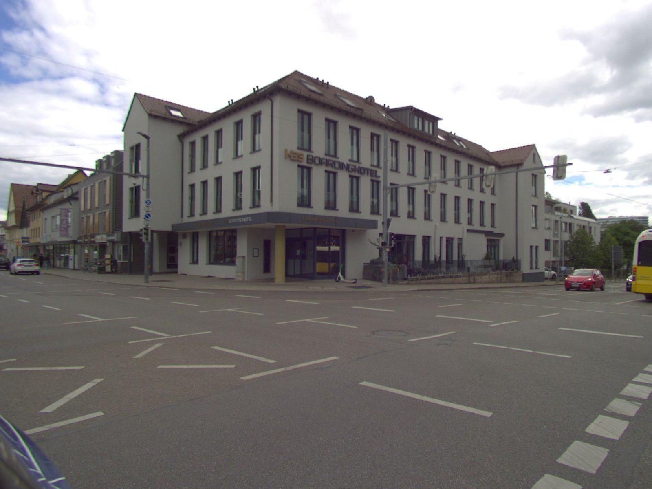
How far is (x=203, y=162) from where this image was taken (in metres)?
29.9

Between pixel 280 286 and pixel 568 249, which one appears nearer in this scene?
pixel 280 286

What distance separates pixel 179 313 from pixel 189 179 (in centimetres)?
2084

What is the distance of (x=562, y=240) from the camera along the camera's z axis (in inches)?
2314

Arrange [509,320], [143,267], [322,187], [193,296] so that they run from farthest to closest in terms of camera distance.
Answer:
1. [143,267]
2. [322,187]
3. [193,296]
4. [509,320]

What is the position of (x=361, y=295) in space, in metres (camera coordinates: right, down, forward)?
(1.81, 2.50, 20.65)

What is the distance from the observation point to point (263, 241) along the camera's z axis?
84.2 ft

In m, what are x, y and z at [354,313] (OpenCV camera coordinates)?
(0.85, 1.97, 12.04)

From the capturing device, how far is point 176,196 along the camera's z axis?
31596 millimetres

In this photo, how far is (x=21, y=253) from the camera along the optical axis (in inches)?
2913

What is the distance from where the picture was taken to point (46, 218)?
189ft

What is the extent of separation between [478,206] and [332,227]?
20.4 metres

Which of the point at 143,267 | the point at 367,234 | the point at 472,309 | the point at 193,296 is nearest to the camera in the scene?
the point at 472,309

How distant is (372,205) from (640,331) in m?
20.4

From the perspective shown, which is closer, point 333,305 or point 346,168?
point 333,305

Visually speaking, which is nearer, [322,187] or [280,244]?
[280,244]

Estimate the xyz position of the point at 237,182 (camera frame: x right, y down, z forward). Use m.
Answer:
(-5.63, -3.85, 26.39)

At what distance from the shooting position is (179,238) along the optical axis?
32.3 metres

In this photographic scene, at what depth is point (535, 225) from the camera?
41911 millimetres

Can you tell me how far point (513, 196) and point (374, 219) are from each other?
19951 millimetres

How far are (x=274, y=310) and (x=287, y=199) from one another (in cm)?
1141

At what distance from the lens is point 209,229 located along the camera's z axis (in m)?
26.2

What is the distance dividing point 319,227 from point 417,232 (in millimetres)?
11095
